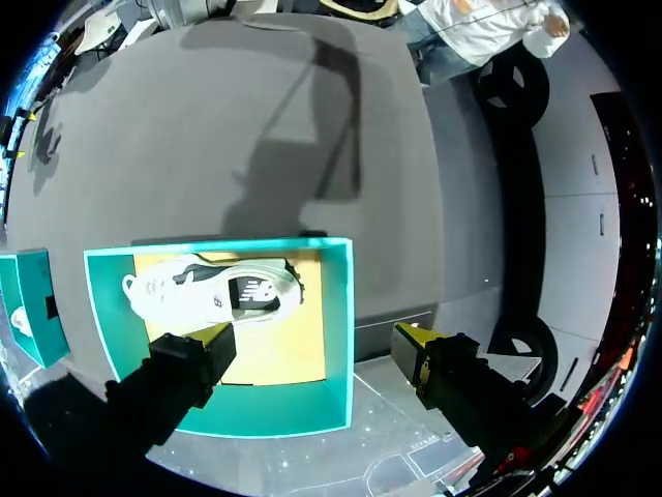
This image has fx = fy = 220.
### Pixel (187, 87) — depth?
1. 183 millimetres 2. 296 millimetres
2

### Does the camera see pixel (467, 145) from a shorter distance than pixel (309, 91)?
1. No 2. Yes
1

### At what distance from the camera does pixel (211, 416) appear?
1. 464 millimetres 2. 70 millimetres 3. 131 millimetres 4. 247 millimetres
4

### How far is it from pixel (243, 419) over to pixel (467, 145)?
1. 2089 millimetres 2. 1268 millimetres
1

### Need depth of pixel (424, 92) from the camera.
1. 883 millimetres 2. 1296 millimetres
2

